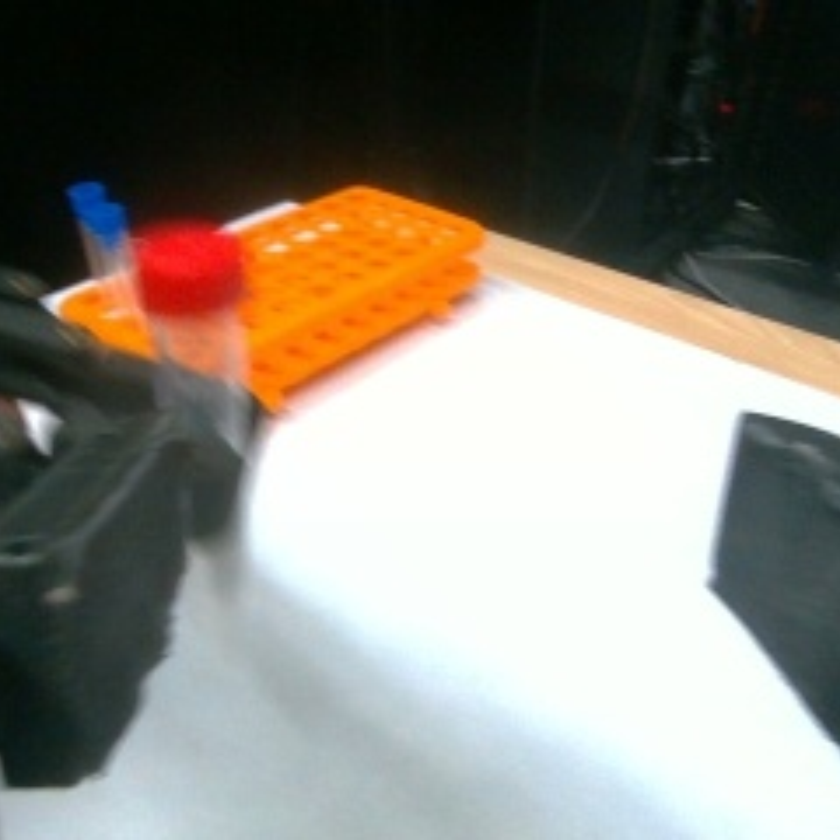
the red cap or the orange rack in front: The red cap
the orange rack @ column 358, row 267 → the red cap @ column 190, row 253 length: 0.32 m
